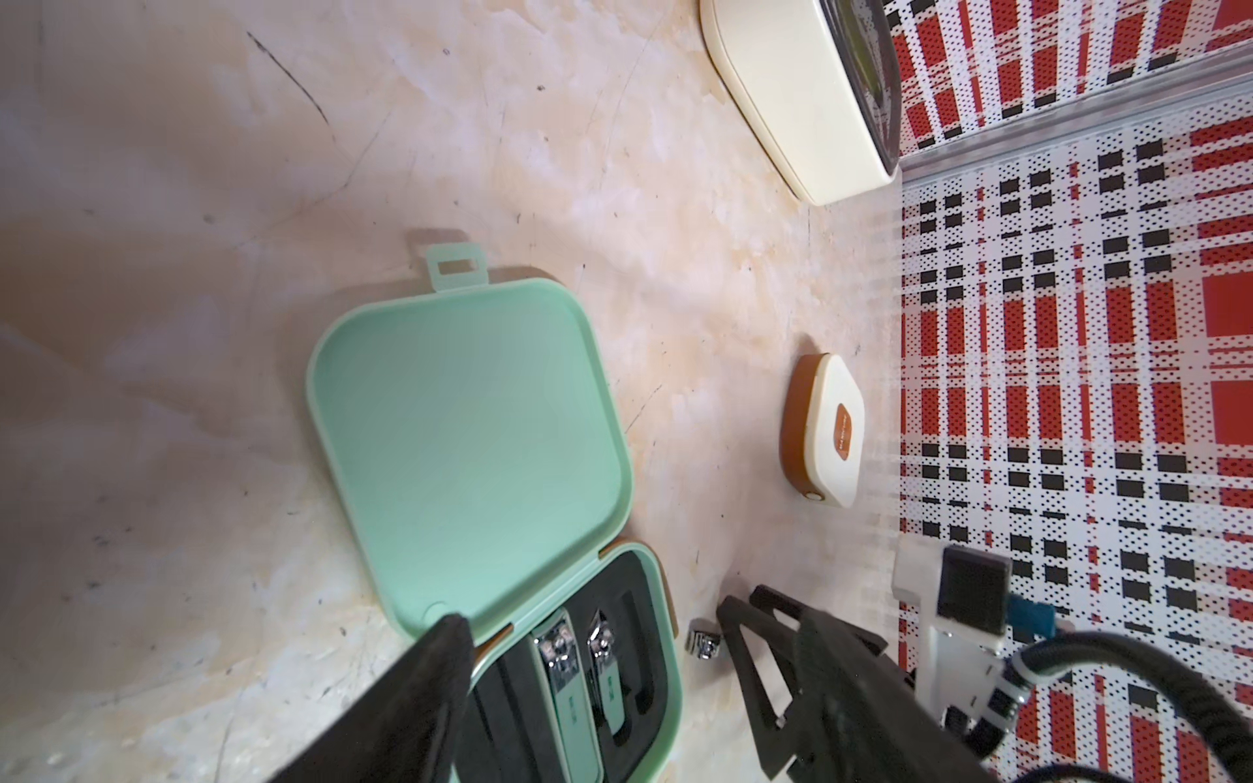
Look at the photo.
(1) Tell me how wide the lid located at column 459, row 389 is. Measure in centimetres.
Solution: roughly 11 cm
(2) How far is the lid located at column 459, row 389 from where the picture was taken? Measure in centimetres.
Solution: roughly 15 cm
